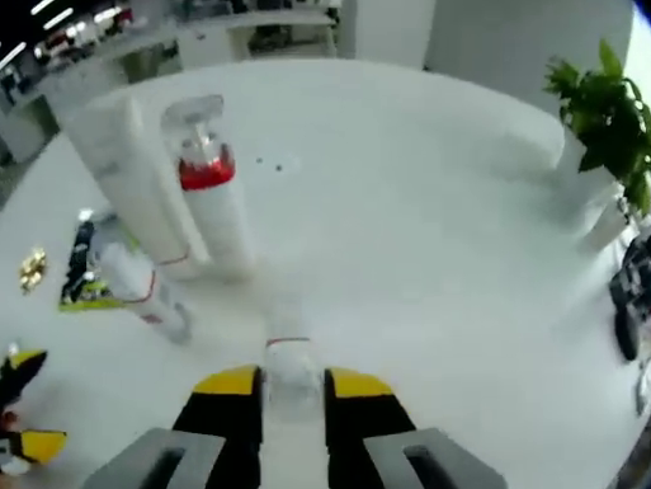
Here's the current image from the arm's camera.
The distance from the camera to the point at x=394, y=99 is 0.422 m.
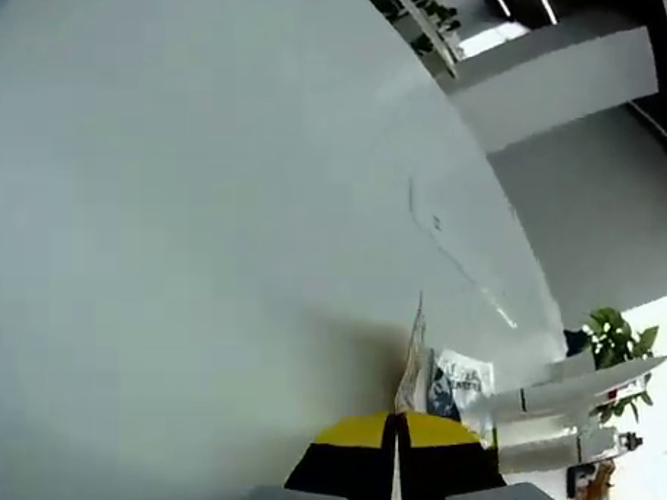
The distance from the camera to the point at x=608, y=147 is 1.886 m.
